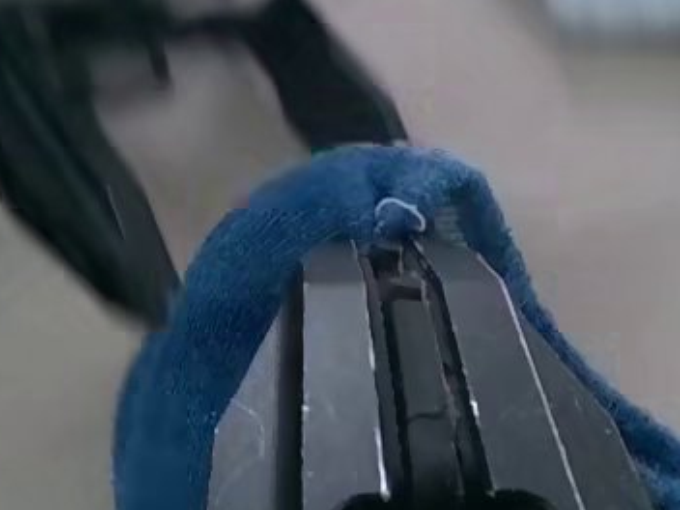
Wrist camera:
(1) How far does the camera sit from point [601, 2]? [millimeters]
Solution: The camera is 238 millimeters from point [601, 2].
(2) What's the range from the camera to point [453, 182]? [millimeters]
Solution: Depth: 113 millimeters.
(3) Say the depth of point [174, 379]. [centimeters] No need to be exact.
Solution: Close to 11 centimeters.
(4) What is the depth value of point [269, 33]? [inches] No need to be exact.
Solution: That's 8 inches.
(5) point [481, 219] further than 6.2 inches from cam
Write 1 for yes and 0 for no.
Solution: 0
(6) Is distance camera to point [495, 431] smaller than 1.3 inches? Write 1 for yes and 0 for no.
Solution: 0
